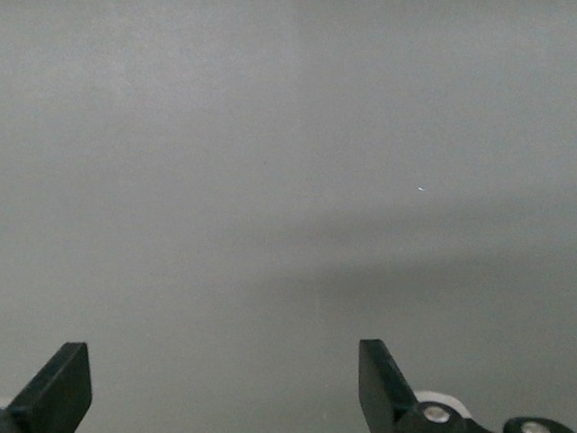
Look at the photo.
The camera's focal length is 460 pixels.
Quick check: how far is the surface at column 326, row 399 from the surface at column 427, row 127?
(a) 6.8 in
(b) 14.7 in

(b) 14.7 in

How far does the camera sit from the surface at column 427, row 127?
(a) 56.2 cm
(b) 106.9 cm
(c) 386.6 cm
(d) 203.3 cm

(a) 56.2 cm

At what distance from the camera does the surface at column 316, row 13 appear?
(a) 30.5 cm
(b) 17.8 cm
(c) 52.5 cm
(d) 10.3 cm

(c) 52.5 cm

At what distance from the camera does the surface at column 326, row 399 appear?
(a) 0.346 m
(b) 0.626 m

(b) 0.626 m

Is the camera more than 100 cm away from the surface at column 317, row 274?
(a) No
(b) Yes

(a) No

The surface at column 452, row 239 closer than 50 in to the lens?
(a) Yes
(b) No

(a) Yes

